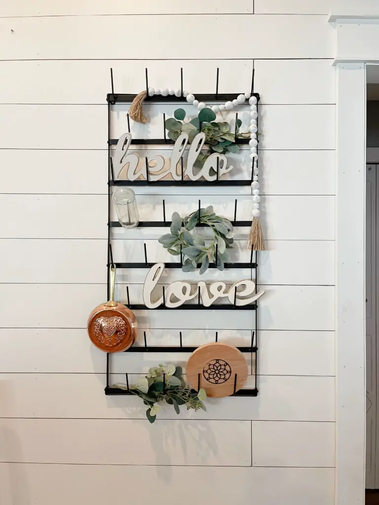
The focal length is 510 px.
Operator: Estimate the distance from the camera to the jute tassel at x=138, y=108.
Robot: about 5.7 feet
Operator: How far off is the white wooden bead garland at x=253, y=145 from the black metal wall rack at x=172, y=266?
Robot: about 1.6 feet
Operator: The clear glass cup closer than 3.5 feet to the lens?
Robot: no
